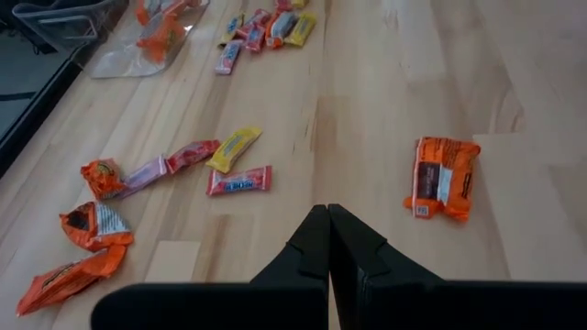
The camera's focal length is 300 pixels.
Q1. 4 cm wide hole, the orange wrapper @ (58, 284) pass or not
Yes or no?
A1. Yes

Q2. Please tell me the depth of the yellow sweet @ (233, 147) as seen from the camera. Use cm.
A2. 29.3 cm

